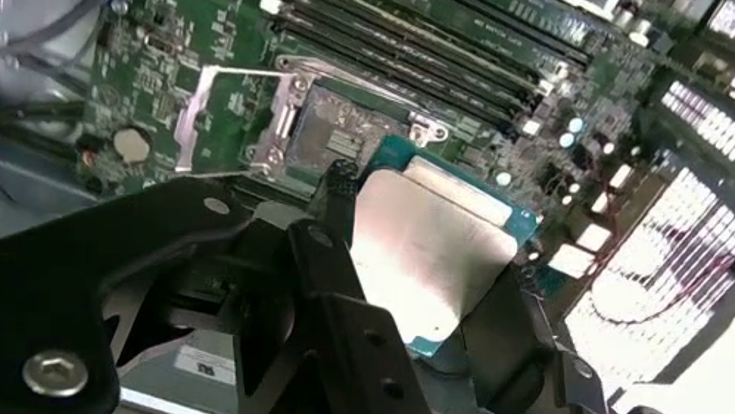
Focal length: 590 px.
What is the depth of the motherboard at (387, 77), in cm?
32.2
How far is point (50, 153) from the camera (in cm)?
36.0
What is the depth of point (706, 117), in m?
0.268
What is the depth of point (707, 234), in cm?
26.7
